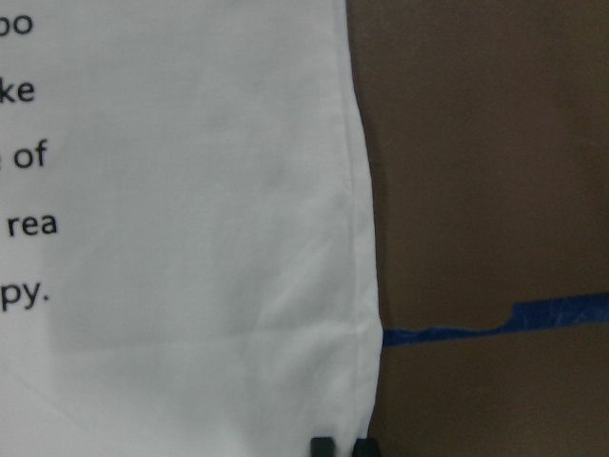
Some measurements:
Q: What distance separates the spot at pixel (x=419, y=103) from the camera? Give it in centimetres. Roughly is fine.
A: 15
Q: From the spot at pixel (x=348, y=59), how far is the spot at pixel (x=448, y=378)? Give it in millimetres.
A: 112
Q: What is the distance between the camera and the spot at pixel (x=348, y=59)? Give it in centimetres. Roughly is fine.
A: 15
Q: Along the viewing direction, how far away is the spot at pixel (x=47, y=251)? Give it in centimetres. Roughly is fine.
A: 15
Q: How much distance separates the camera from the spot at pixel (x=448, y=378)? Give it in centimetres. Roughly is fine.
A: 15
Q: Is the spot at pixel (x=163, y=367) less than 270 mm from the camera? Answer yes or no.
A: Yes
